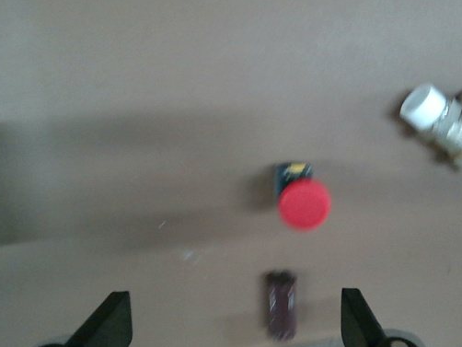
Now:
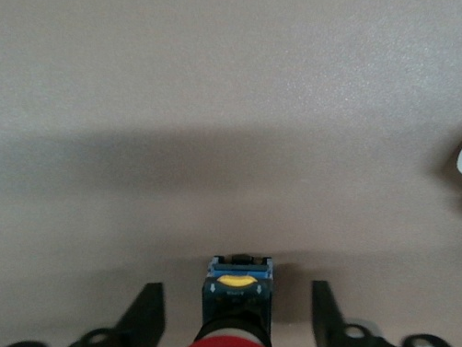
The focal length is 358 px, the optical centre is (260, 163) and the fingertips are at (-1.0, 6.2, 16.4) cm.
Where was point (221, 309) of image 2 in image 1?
[289, 182]
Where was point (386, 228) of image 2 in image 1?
[364, 147]
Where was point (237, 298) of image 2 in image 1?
[297, 176]
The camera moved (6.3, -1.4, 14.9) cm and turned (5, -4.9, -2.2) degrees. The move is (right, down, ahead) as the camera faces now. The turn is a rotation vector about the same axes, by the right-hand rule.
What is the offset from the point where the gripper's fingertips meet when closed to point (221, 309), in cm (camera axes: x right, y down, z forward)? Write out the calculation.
Match in image 1: (289, 182)
Lens distortion: small
Without the rotation = (289, 182) rotated by (-5, 4.9, 2.2) degrees = (319, 216)
Parallax in x = 319 - 221 = 98 px
Pixels from centre = 319 - 260 = 59 px
Depth = (focal length * move right - pixels from centre * move ahead) / parallax = (358 * 6.3 - 59 * 14.9) / 98 = (2255.4 - 879.1) / 98 = 1376.3 / 98 = 14.0 cm
Right of the camera = (x - centre x) * depth / focal length = (221 - 260) * 14.0 / 358 = -1.5 cm
Down from the camera = (y - centre y) * depth / focal length = (309 - 163) * 14.0 / 358 = 5.7 cm
Offset = (right, down, depth) - fingertips = (-1.5, 5.7, 14.0) - (-1.0, 6.2, 16.4) = (-0.5, -0.5, -2.4) cm
Is that point where the fingertips would close? yes
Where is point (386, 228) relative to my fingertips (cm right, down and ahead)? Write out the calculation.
Match in image 1: (364, 147)
Lens distortion: small
Without the rotation = (364, 147) rotated by (-5, 4.9, 2.2) degrees = (398, 183)
Parallax in y = 183 - 228 = -45 px
Pixels from centre = 183 - 163 = 20 px
Depth = (focal length * move down - pixels from centre * move ahead) / parallax = (358 * (-1.4) - 20 * 14.9) / (-45) = (-501.2 - 298) / (-45) = -799.2 / (-45) = 17.8 cm
Right of the camera = (x - centre x) * depth / focal length = (386 - 260) * 17.8 / 358 = 6.3 cm
Down from the camera = (y - centre y) * depth / focal length = (228 - 163) * 17.8 / 358 = 3.2 cm
Offset = (right, down, depth) - fingertips = (6.3, 3.2, 17.8) - (-1.0, 6.2, 16.4) = (7.3, -3.0, 1.4) cm
Is that point where the fingertips would close? no
